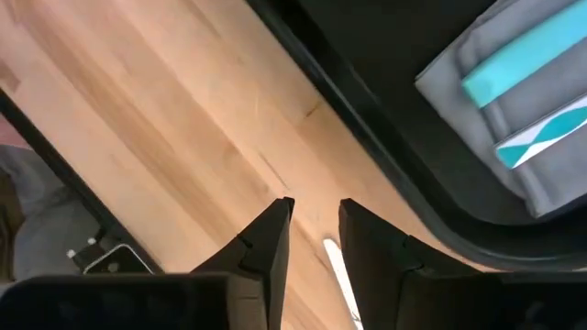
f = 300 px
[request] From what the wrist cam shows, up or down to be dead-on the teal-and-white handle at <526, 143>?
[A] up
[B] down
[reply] A
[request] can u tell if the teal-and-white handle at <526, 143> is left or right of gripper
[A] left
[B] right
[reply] B
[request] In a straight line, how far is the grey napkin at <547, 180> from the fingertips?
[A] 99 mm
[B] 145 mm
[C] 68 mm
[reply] B
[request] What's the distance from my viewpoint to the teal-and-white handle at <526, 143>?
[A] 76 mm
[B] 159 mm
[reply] B
